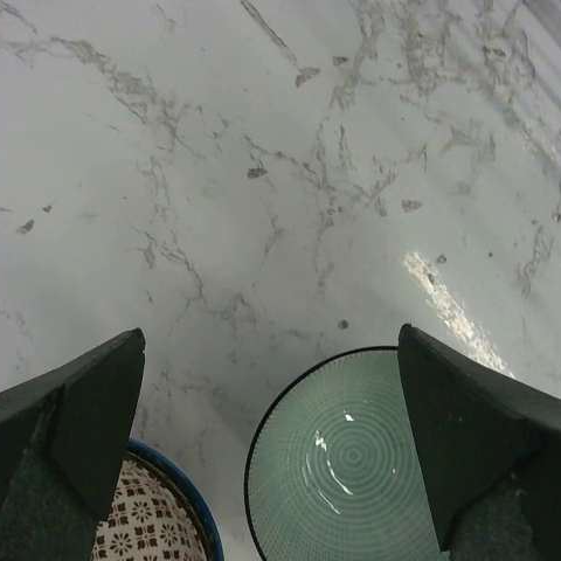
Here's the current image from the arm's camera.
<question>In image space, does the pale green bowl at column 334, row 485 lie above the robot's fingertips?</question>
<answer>No.</answer>
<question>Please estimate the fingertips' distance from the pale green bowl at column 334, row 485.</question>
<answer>11.7 cm.</answer>
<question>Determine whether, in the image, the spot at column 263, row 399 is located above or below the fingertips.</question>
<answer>Below.</answer>
